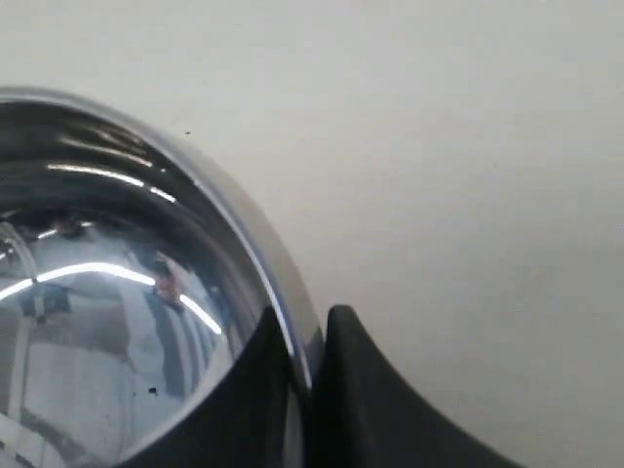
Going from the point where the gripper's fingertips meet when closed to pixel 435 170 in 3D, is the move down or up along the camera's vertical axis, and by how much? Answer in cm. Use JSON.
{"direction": "up", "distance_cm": 4.7}

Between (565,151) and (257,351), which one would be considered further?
(565,151)

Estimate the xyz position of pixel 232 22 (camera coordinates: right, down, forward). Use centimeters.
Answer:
(-3.6, -8.8, 22.3)

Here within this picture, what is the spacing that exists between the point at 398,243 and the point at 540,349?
0.05m

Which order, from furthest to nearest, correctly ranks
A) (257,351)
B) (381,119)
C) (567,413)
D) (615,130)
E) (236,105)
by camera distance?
1. (236,105)
2. (381,119)
3. (615,130)
4. (567,413)
5. (257,351)

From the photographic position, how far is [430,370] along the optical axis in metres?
0.14

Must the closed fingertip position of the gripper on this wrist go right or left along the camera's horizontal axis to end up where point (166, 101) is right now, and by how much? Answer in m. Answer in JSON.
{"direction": "left", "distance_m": 0.065}

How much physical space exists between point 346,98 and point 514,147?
0.208 ft

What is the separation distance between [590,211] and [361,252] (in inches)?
2.63

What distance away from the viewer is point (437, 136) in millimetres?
163

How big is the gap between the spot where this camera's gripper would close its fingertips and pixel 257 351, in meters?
0.03

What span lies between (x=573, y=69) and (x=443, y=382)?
0.11m

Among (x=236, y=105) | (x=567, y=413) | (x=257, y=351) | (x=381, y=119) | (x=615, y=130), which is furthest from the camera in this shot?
(x=236, y=105)

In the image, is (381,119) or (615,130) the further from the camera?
(381,119)

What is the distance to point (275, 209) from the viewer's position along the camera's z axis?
0.17 metres

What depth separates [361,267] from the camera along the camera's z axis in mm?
155

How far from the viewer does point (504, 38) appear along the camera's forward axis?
167 millimetres

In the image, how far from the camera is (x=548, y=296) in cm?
13.2

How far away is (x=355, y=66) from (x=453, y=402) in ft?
0.41

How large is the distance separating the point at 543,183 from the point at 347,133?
0.07 m

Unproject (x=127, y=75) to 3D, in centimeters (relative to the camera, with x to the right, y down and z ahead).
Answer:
(-9.0, -6.8, 23.7)

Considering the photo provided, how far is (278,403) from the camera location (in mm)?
76

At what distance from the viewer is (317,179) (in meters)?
0.17

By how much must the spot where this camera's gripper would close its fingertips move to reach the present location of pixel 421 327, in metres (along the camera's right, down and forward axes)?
(0.033, 0.001, 0.022)

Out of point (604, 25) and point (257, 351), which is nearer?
point (257, 351)

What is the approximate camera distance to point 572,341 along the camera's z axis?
127 millimetres

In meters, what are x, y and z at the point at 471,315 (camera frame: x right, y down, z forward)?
(0.046, 0.029, 0.138)
